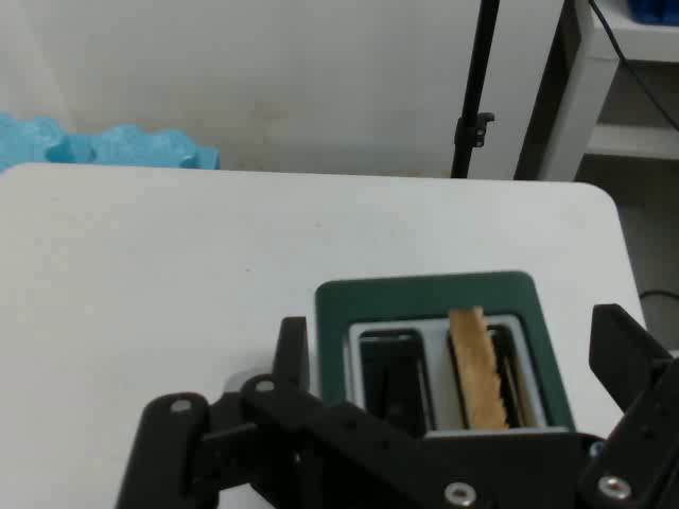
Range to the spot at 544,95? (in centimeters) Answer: 158.7 centimetres.
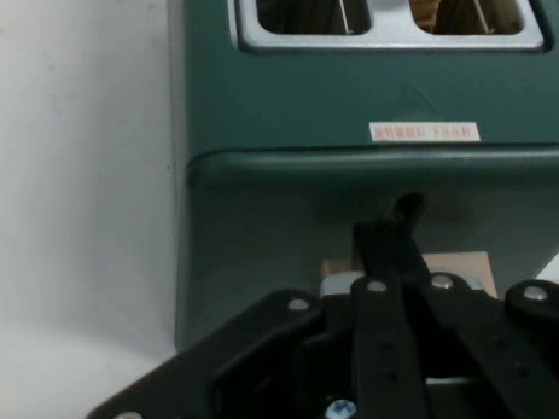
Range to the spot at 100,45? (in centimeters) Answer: 42.7 centimetres.
